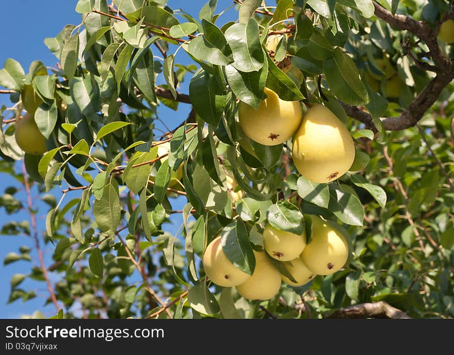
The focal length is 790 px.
> I'd like the real length of the cluster of pears at (x=281, y=250), please. I need it in cm.
That's around 17.7 cm.
> Find the true width of the green leaf at (x=344, y=79). I need it in cm.
Somewhere near 3.3 cm.
> How wide is the ripe pear at (x=322, y=145) from the gripper's point of view in cm?
The ripe pear at (x=322, y=145): about 6.5 cm.
> As seen in the photo, which lies farther from the camera: the green leaf at (x=344, y=79) or the cluster of pears at (x=281, y=250)?
It's the cluster of pears.
